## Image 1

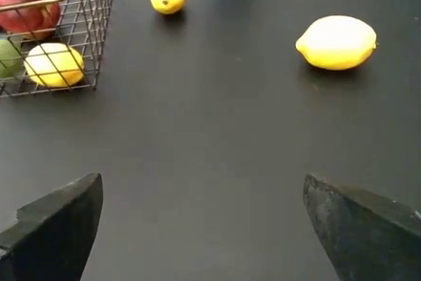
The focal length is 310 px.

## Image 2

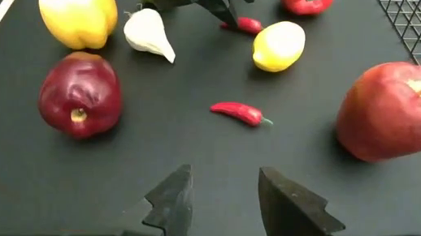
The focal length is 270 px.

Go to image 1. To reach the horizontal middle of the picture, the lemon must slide right.
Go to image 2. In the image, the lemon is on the right.
